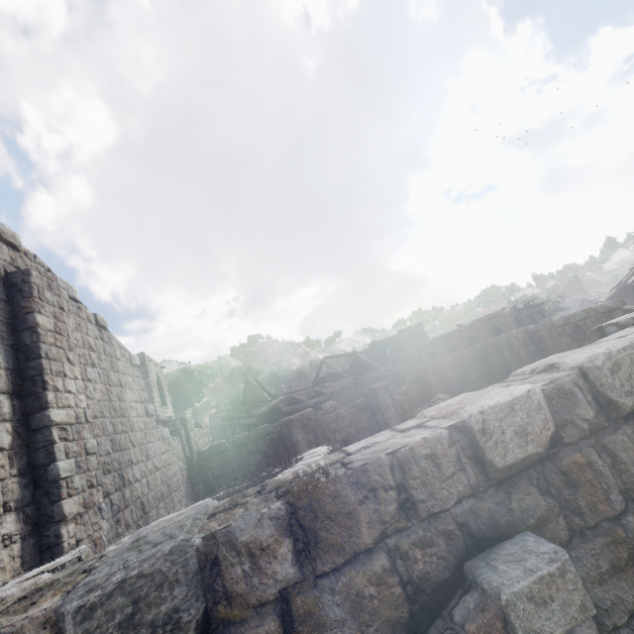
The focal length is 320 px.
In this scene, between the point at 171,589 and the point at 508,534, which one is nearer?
the point at 171,589

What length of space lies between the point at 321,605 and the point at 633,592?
75.2 inches

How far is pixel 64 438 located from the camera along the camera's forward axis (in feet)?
20.1

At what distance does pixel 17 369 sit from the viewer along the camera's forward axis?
602 cm

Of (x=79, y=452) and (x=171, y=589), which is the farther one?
(x=79, y=452)

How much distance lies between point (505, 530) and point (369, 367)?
36338 mm

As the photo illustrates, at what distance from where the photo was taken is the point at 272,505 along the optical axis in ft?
5.96

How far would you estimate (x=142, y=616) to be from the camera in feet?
5.08

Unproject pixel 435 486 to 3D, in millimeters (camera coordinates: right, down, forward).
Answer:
(731, 1049, 1958)

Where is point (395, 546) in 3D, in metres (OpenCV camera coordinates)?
(0.46, 1.33, 1.84)

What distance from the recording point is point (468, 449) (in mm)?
2047

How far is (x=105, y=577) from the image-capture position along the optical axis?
1.61 metres

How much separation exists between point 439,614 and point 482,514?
588mm

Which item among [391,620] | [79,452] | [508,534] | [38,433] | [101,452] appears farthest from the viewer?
[101,452]

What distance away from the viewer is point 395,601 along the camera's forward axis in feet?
5.73

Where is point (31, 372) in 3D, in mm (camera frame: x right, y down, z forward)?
(-5490, 1075, 6090)

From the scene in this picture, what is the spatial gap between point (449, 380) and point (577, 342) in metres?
8.18

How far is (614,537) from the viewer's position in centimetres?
200

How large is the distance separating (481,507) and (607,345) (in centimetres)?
163

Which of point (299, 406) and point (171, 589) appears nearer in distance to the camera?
point (171, 589)

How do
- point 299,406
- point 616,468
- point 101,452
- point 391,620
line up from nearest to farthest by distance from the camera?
point 391,620 → point 616,468 → point 101,452 → point 299,406

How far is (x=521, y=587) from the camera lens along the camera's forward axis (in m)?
1.55

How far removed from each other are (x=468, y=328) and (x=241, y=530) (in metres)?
29.9
